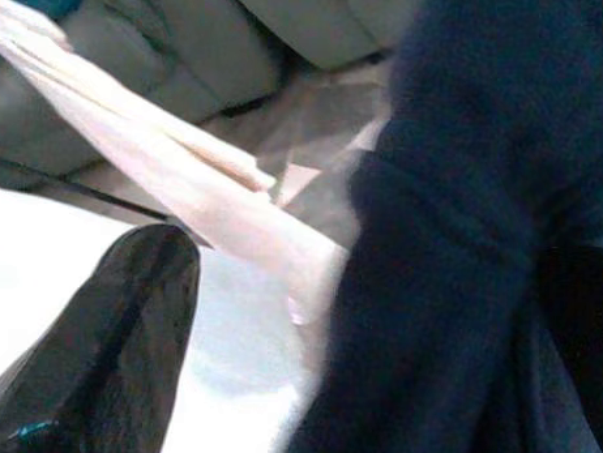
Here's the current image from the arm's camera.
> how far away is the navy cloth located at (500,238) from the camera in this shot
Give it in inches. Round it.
3 inches from the camera.
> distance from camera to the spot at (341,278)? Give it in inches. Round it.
The camera is 3 inches from the spot at (341,278).
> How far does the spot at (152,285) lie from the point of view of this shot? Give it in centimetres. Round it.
Roughly 7 centimetres from the viewpoint.
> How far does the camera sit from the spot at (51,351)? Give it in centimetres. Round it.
Roughly 6 centimetres from the viewpoint.
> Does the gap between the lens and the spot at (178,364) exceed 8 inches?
no
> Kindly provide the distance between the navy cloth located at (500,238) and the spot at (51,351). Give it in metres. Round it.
Straight line: 0.07 metres.
